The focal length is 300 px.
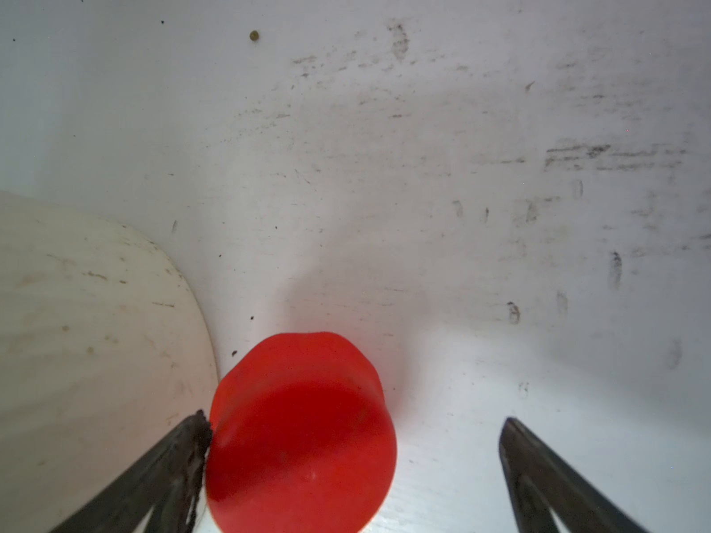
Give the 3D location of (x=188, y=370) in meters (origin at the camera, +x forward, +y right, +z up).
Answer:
(0.142, -0.080, -0.046)

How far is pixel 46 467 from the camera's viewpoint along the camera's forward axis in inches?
3.36

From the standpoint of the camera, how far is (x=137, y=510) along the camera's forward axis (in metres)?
0.07

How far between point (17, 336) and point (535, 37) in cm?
21.5

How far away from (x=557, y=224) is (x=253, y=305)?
14.5 cm

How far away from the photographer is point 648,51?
11.8 cm

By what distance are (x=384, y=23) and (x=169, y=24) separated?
14.1 centimetres

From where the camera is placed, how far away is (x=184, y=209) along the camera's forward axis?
0.572 ft

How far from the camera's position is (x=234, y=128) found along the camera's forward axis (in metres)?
0.17

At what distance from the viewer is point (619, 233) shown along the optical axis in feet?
0.39

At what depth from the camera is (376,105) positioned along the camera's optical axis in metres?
0.15

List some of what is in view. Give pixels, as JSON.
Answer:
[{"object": "loose red lid", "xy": [304, 430]}]

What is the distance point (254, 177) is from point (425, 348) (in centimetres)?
12.1

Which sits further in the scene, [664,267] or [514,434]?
[664,267]

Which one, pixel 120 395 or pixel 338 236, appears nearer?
pixel 120 395

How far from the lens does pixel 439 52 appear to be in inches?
5.52

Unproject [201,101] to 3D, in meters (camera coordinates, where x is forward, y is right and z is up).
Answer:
(0.176, -0.092, 0.091)

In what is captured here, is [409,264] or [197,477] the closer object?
[197,477]
